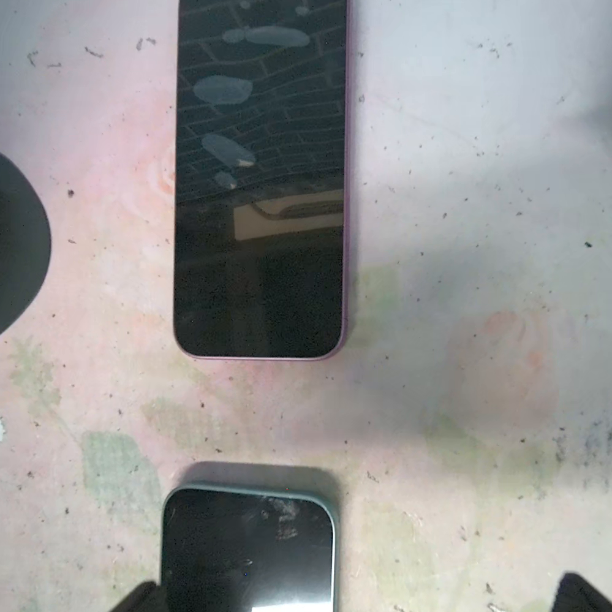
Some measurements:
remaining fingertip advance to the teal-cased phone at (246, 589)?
~2 inches
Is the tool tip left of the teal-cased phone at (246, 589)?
No
